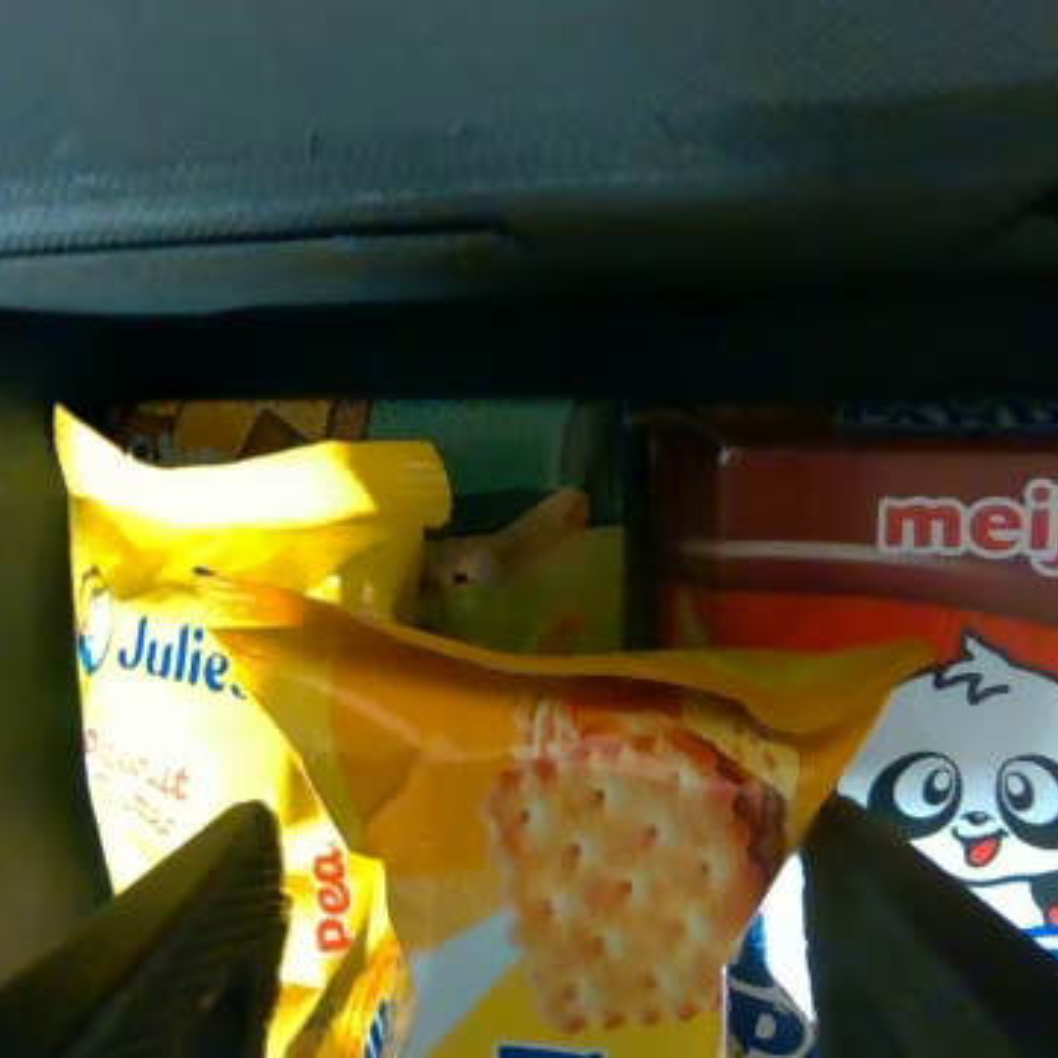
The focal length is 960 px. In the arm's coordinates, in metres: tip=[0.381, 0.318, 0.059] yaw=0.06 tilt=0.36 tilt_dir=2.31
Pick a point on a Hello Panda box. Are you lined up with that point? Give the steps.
Hello Panda box: pixel (1056, 533)
Spot straight below the gripper: (527, 875)
Gap right in the image ≈ 0.051 m
Gap up in the image ≈ 0.033 m
Image right, in the arm's axes = (cos(yaw), sin(yaw)) = (cos(0.06), sin(0.06)) = (0.998, 0.060)
Image up, in the arm's axes = (-sin(yaw), cos(yaw)) = (-0.060, 0.998)
Move = gap right × image right + gap up × image up = 0.051 × (0.998, 0.060) + 0.033 × (-0.060, 0.998) = (0.049, 0.036) m
Goal = tip + move = (0.381, 0.318) + (0.049, 0.036) = (0.430, 0.354) m
Length of the move = √(0.049² + 0.036²) = 0.061 m
Lined up (within 0.02 m)? 0.061 ≥ 0.02, so no
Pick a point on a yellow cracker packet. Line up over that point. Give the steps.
Yellow cracker packet: pixel (580, 794)
Spot straight below the gripper: (527, 875)
Gap right in the image ≈ 0.008 m
Gap up in the image ≈ 0.015 m
Image right, in the arm's axes = (cos(yaw), sin(yaw)) = (cos(0.06), sin(0.06)) = (0.998, 0.060)
Image up, in the arm's axes = (-sin(yaw), cos(yaw)) = (-0.060, 0.998)
Move = gap right × image right + gap up × image up = 0.008 × (0.998, 0.060) + 0.015 × (-0.060, 0.998) = (0.007, 0.015) m
Goal = tip + move = (0.381, 0.318) + (0.007, 0.015) = (0.388, 0.333) m
Length of the move = √(0.007² + 0.015²) = 0.017 m
Lined up before the move (within 0.02 m)? 0.017 < 0.02, so yes
